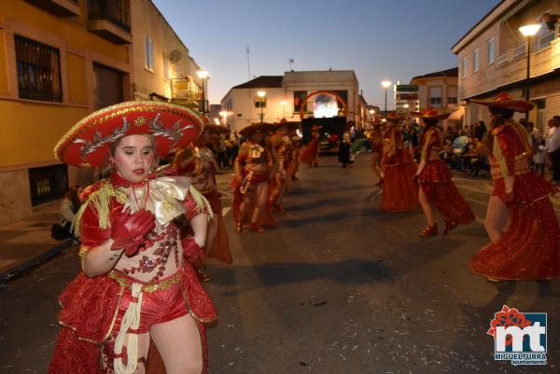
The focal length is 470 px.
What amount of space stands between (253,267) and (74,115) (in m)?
9.93

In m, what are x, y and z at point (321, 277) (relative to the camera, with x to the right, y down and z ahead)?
(0.51, 1.11, 5.80)

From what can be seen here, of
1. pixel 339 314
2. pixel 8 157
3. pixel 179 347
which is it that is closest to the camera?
pixel 179 347

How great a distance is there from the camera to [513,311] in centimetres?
451

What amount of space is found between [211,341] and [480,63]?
2951 centimetres

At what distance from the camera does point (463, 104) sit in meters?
33.8

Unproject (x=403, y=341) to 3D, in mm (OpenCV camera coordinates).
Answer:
(1042, 1306, 3984)

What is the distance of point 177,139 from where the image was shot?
280 cm

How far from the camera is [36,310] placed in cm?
504

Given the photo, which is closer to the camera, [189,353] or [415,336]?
[189,353]

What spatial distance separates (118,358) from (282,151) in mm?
10087

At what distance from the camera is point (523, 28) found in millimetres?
14828

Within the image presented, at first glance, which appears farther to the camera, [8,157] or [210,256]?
[8,157]

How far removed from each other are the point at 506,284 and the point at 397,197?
4.93m

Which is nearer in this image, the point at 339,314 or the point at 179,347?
the point at 179,347

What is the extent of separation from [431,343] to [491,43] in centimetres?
2726

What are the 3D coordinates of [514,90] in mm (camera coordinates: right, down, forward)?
(11638, -4766, 23438)

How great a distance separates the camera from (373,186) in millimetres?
15055

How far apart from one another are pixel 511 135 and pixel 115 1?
15702 millimetres

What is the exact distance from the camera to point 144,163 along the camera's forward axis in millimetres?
2535

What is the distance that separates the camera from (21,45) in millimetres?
11227

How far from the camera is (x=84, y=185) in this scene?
14094 millimetres

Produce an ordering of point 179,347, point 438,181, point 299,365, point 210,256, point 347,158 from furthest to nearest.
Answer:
1. point 347,158
2. point 438,181
3. point 210,256
4. point 299,365
5. point 179,347
